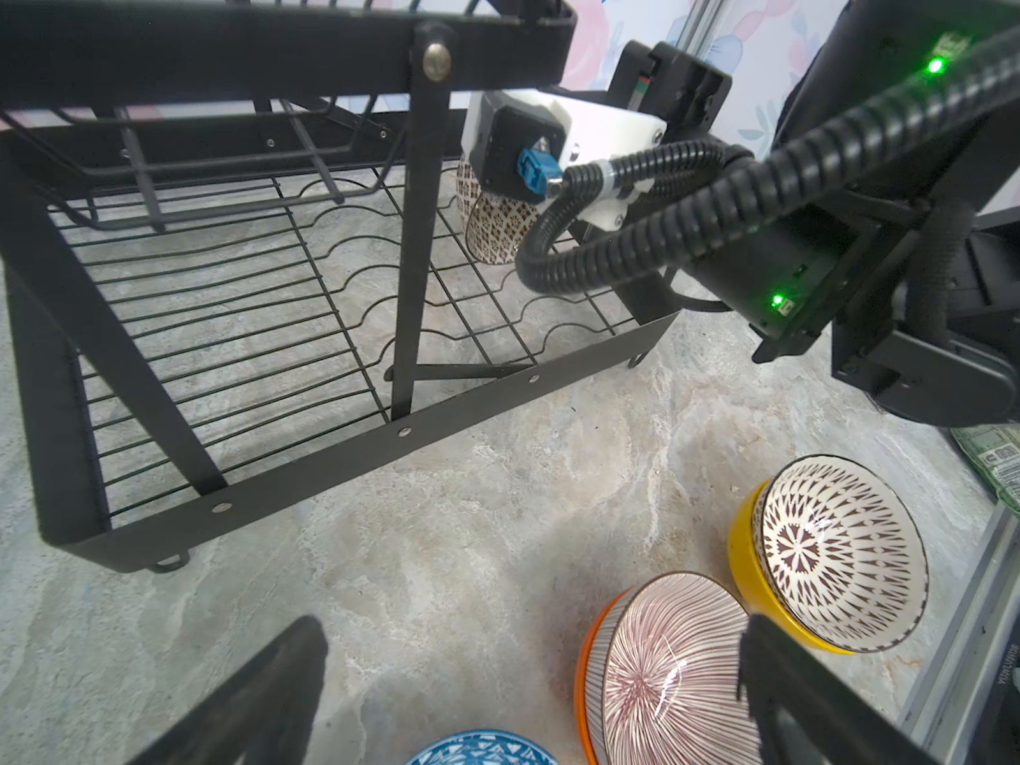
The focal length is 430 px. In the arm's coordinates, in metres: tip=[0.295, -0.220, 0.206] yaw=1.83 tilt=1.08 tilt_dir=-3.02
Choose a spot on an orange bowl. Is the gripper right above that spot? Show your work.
Orange bowl: pixel (584, 660)
Spot straight below the gripper: (446, 681)
Gap right in the image ≈ 0.067 m
Gap up in the image ≈ 0.007 m
Image right, in the arm's axes = (cos(yaw), sin(yaw)) = (cos(1.83), sin(1.83)) = (-0.256, 0.967)
Image up, in the arm's axes = (-sin(yaw), cos(yaw)) = (-0.967, -0.256)
Move = gap right × image right + gap up × image up = 0.067 × (-0.256, 0.967) + 0.007 × (-0.967, -0.256) = (-0.024, 0.063) m
Target = tip + move = (0.295, -0.220) + (-0.024, 0.063) = (0.271, -0.157) m
Length of the move = √((-0.024)² + 0.063²) = 0.067 m
Lined up (within 0.02 m)? 0.067 ≥ 0.02, so no
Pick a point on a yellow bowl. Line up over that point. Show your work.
Yellow bowl: pixel (743, 550)
Spot straight below the gripper: (446, 681)
Gap right in the image ≈ 0.189 m
Gap up in the image ≈ 0.069 m
Image right, in the arm's axes = (cos(yaw), sin(yaw)) = (cos(1.83), sin(1.83)) = (-0.256, 0.967)
Image up, in the arm's axes = (-sin(yaw), cos(yaw)) = (-0.967, -0.256)
Move = gap right × image right + gap up × image up = 0.189 × (-0.256, 0.967) + 0.069 × (-0.967, -0.256) = (-0.115, 0.165) m
Target = tip + move = (0.295, -0.220) + (-0.115, 0.165) = (0.180, -0.055) m
Length of the move = √((-0.115)² + 0.165²) = 0.201 m
Lined up before the move (within 0.02 m)? 0.201 ≥ 0.02, so no
